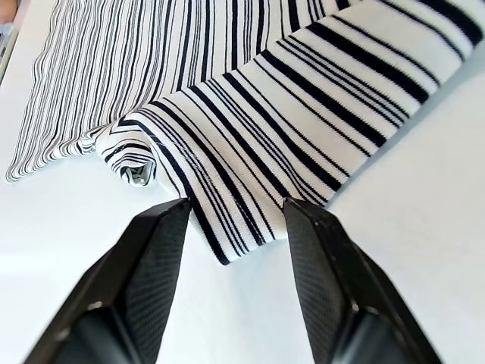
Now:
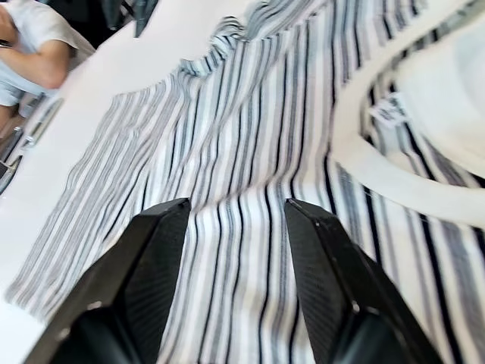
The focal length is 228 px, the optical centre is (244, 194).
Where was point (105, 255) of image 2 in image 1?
on the gripper
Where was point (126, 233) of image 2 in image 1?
on the gripper
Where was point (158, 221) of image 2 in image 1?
on the gripper
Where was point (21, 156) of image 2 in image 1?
out of view
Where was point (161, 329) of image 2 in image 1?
on the gripper
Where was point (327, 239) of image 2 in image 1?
on the gripper
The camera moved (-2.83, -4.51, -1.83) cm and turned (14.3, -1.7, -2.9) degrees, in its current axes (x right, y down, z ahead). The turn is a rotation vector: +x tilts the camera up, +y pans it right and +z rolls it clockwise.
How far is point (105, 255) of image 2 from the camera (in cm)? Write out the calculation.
In image 1: it moves with the camera, so can't triangulate
Depth ≈ 6.0 cm
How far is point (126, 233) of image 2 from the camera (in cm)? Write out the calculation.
In image 1: it moves with the camera, so can't triangulate
Depth ≈ 6.7 cm
